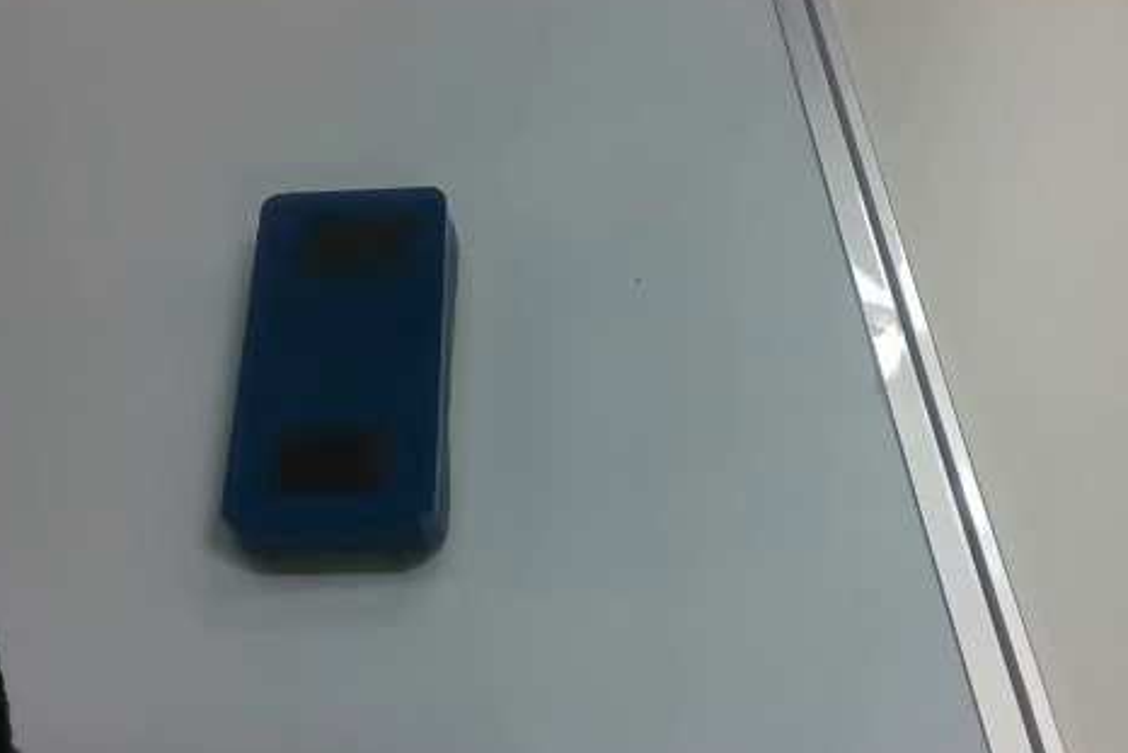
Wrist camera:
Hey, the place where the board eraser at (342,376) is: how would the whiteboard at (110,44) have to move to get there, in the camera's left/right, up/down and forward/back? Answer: Right by 3.9 inches, down by 4.4 inches, back by 4.4 inches.
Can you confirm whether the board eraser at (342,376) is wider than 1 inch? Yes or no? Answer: Yes.
